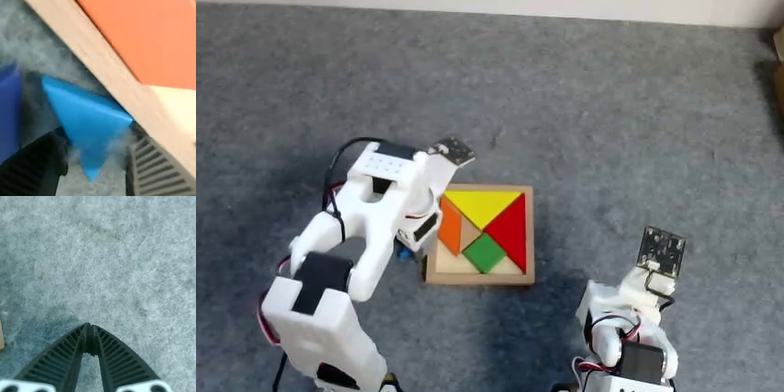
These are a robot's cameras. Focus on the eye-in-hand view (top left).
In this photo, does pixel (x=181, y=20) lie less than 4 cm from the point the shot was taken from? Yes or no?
no

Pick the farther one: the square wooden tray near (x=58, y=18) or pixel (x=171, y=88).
pixel (x=171, y=88)

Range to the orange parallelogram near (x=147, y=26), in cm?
9.0 cm

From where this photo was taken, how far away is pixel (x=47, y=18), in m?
0.087 m

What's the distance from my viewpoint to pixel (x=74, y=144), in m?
0.118 m

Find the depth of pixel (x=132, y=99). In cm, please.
10.4 cm

